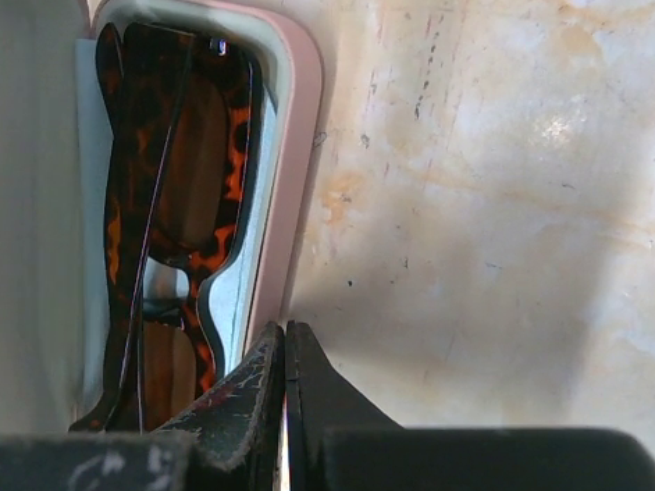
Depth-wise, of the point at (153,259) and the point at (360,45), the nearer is the point at (360,45).
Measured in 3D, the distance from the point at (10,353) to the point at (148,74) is 8 centimeters.
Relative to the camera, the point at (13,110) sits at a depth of 11 centimeters.
